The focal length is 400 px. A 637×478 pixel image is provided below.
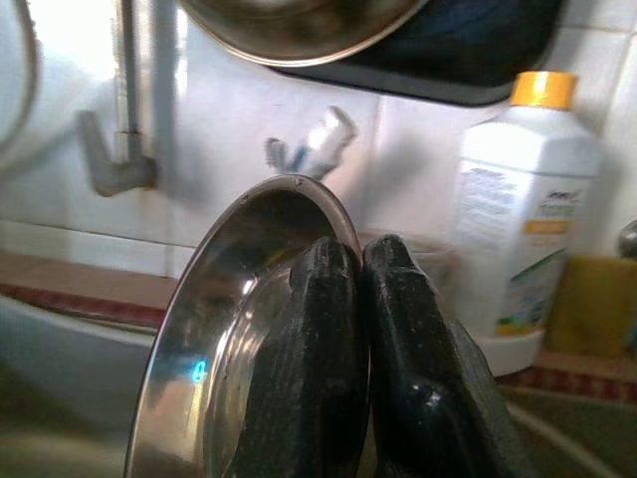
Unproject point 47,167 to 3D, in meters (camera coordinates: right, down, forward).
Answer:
(-0.266, -0.063, 0.396)

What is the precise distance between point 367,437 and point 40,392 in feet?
1.329

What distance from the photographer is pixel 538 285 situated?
291 millimetres

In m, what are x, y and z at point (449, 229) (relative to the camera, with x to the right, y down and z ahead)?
(0.107, -0.002, 0.324)

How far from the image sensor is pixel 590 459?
312 mm

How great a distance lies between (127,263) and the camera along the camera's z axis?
416 millimetres

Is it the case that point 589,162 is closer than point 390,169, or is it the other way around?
point 589,162

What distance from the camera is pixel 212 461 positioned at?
0.596ft

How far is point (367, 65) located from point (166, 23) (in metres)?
0.182

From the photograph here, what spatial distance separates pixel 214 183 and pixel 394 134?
17.4 centimetres

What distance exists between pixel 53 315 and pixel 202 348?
211mm

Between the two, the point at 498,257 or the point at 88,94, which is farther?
the point at 88,94

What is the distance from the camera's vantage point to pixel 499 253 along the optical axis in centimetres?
27.9

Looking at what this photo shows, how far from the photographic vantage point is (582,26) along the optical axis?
32.3cm

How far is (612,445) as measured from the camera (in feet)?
1.039

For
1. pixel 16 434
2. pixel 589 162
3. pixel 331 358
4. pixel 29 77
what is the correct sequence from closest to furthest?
pixel 331 358 < pixel 589 162 < pixel 29 77 < pixel 16 434

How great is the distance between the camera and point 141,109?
35.7 cm

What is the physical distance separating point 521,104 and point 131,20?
310 millimetres

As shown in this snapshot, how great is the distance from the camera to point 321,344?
0.204ft

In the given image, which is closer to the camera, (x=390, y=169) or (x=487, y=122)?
(x=487, y=122)

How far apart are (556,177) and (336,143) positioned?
0.148 metres

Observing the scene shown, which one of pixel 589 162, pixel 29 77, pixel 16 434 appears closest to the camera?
pixel 589 162

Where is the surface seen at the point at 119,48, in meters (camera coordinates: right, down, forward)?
(-0.161, -0.150, 0.328)
